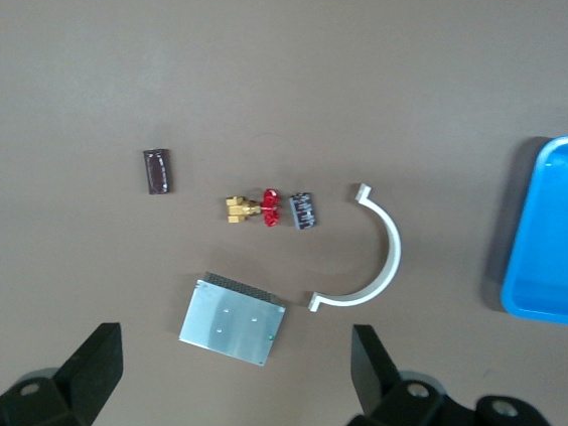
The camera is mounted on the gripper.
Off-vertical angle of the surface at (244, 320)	90°
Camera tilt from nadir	12°
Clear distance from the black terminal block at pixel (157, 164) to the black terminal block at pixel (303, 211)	165 millimetres
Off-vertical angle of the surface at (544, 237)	90°
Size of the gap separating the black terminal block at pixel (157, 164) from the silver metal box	130 millimetres
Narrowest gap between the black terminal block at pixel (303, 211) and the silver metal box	105 millimetres
